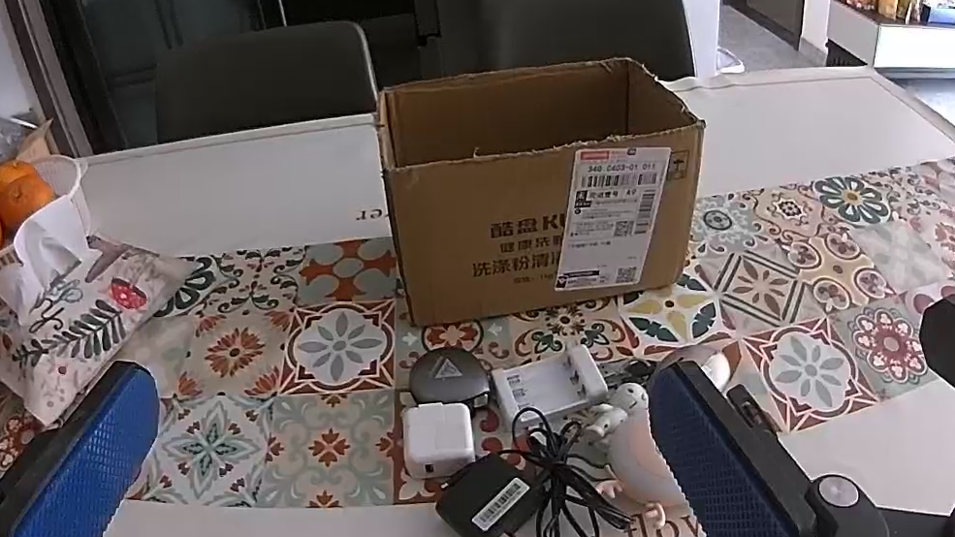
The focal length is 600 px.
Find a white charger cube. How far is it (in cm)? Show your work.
Location: (439, 433)
Edges: (404, 443), (472, 436)
Apparent size = sqrt((472 - 404)^2 + (443 - 436)^2) = 68 px
Actual size ≈ 4.4 cm
Distance = focal length * actual size / apparent size = 600 * 4.4 / 68 = 38.8 cm
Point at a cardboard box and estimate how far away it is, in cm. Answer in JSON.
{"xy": [536, 188], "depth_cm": 41.8}
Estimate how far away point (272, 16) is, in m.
1.723
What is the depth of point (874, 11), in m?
2.009
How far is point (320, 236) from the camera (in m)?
0.627
